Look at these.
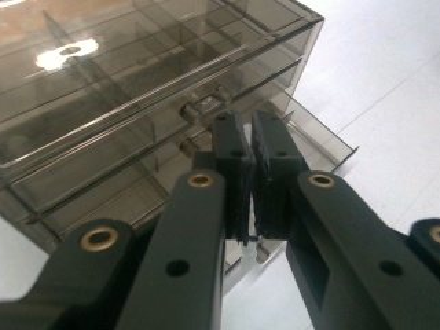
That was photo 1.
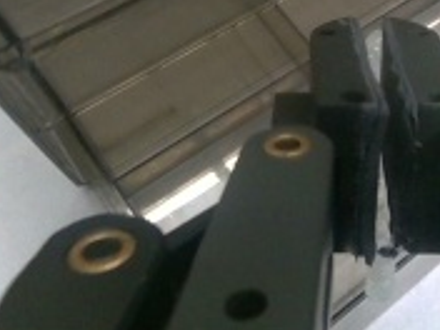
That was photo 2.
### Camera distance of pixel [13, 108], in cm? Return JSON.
{"estimate_cm": 12.9}

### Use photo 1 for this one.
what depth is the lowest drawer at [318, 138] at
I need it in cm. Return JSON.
{"estimate_cm": 28.9}

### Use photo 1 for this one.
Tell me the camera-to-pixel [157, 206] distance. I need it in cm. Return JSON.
{"estimate_cm": 23.4}

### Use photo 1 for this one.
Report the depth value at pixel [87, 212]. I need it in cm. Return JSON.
{"estimate_cm": 17.9}

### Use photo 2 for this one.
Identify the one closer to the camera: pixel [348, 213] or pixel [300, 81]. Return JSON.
{"estimate": "pixel [348, 213]"}

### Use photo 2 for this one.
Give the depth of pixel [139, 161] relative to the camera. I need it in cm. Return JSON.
{"estimate_cm": 18.0}

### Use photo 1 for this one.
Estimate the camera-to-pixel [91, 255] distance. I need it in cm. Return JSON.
{"estimate_cm": 5.9}

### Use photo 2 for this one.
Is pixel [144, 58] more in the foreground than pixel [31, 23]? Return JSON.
{"estimate": false}

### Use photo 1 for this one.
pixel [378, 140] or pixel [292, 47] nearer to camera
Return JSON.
{"estimate": "pixel [292, 47]"}

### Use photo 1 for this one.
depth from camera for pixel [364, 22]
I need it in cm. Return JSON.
{"estimate_cm": 41.4}

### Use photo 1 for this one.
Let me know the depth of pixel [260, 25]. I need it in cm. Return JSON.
{"estimate_cm": 25.3}

